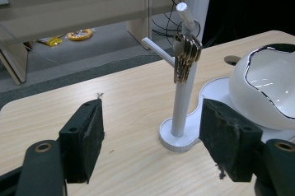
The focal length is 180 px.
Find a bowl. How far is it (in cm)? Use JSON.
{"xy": [277, 88], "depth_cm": 30.3}
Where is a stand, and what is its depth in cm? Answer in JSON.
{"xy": [181, 99], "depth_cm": 22.0}
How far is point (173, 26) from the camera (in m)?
1.946
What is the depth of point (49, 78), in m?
1.471
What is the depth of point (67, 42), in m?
1.917
